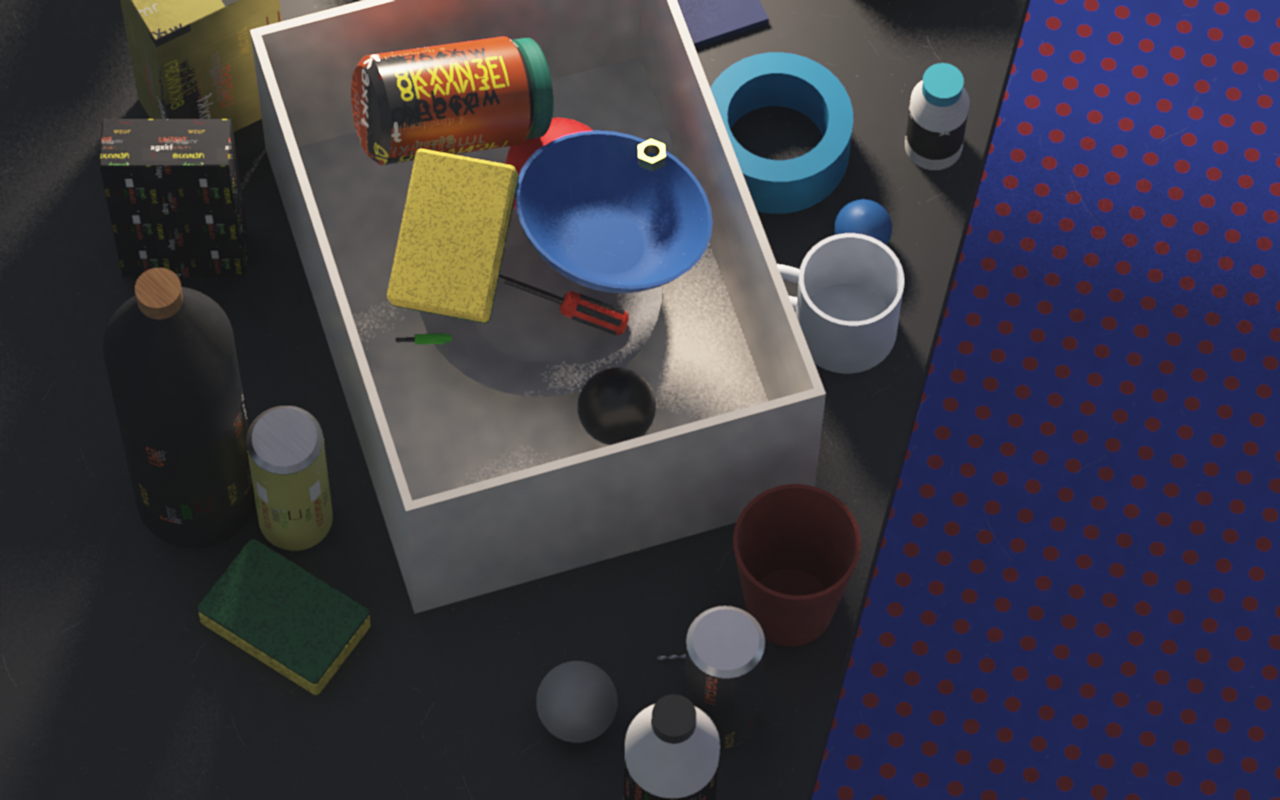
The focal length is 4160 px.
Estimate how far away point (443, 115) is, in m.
2.949
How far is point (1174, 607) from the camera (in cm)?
387.0
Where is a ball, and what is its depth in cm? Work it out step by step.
Pixel: (865, 220)
Opposite edges: (838, 214), (891, 225)
Size in the image = √((891 - 838)² + (225 - 214)²) = 54 px
True size ≈ 4.0 cm
Distance = focal length × true size / size in the image = 4160 × 4.0 / 54 = 308.1 cm
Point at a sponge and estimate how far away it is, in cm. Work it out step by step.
Pixel: (284, 616)
Opposite edges: (221, 576), (347, 655)
Size in the image = √((347 - 221)² + (655 - 576)²) = 149 px
True size ≈ 10.8 cm
Distance = focal length × true size / size in the image = 4160 × 10.8 / 149 = 301.5 cm
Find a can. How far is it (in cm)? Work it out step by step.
Pixel: (290, 477)
Opposite edges: (253, 484), (326, 472)
Size in the image = √((326 - 253)² + (484 - 472)²) = 74 px
True size ≈ 5.1 cm
Distance = focal length × true size / size in the image = 4160 × 5.1 / 74 = 286.7 cm
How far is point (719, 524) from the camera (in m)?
2.994
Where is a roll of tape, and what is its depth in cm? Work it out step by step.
Pixel: (803, 96)
Opposite edges: (764, 53), (820, 200)
Size in the image = √((820 - 764)² + (200 - 53)²) = 157 px
True size ≈ 12.0 cm
Distance = focal length × true size / size in the image = 4160 × 12.0 / 157 = 318.0 cm
